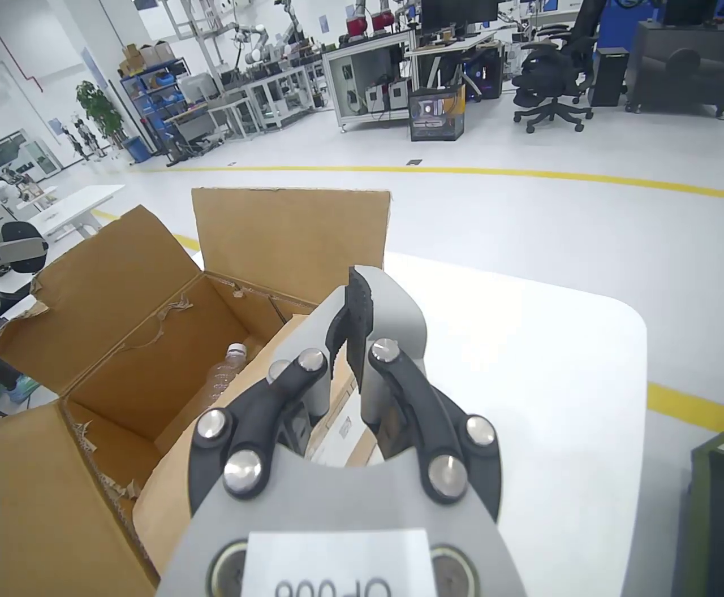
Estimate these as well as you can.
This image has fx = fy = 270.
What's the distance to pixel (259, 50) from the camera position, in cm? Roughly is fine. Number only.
402
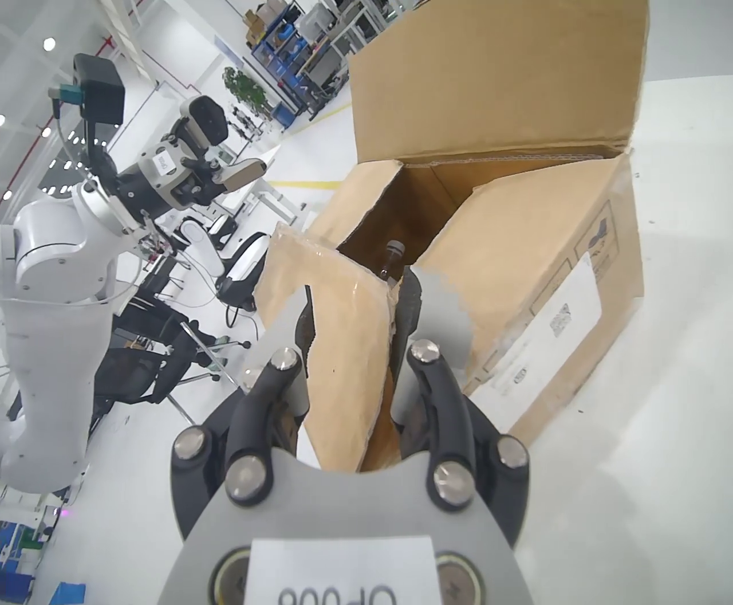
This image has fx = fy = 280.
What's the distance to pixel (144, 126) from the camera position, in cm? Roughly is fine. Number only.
539
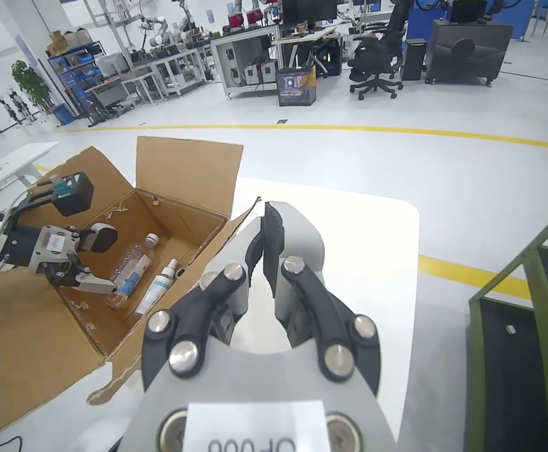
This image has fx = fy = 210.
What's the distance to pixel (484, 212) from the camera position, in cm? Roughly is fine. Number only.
109
